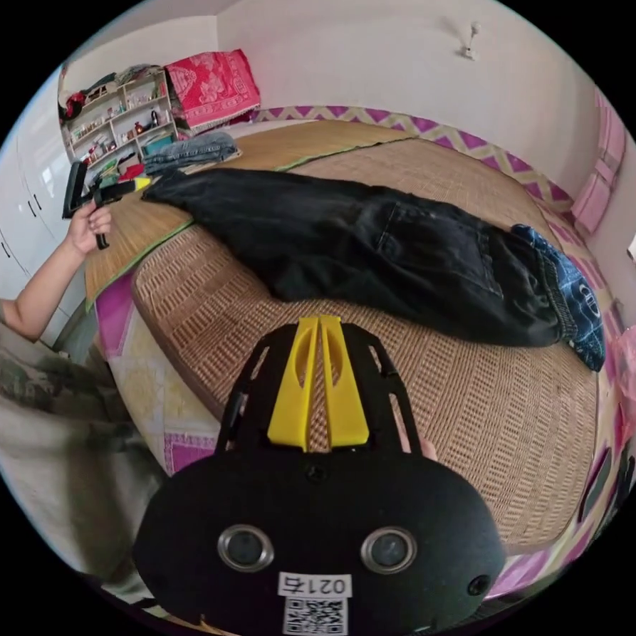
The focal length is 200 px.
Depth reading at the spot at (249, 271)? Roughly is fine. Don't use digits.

Fifteen inches

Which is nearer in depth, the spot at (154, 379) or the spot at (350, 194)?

The spot at (154, 379)

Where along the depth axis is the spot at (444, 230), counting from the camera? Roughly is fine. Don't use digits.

Fourteen inches

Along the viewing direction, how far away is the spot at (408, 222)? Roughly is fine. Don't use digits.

Fifteen inches

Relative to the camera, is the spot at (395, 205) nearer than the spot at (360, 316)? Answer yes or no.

No

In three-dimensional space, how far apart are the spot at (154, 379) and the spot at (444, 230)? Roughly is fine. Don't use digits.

Twenty-five inches

